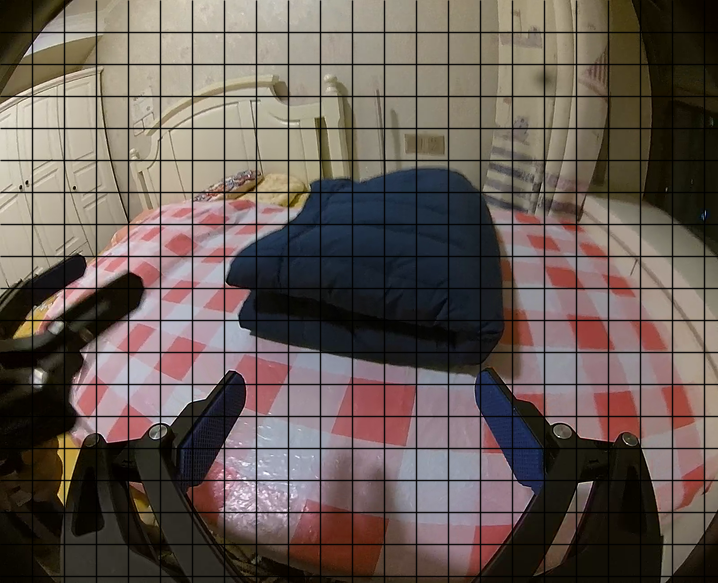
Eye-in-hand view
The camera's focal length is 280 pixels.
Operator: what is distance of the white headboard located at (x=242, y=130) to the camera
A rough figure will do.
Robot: Approximately 1.08 meters.
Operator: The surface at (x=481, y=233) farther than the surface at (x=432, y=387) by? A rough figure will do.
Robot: Approximately 0.04 meters.
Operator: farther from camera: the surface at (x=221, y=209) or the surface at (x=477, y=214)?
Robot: The surface at (x=221, y=209).
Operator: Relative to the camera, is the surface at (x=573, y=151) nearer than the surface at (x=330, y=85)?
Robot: Yes.
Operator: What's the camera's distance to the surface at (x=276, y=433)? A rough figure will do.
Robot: Approximately 0.19 meters.
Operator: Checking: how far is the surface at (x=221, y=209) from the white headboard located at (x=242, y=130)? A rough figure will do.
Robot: Approximately 0.83 meters.
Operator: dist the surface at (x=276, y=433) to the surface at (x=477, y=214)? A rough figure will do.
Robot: Approximately 0.29 meters.
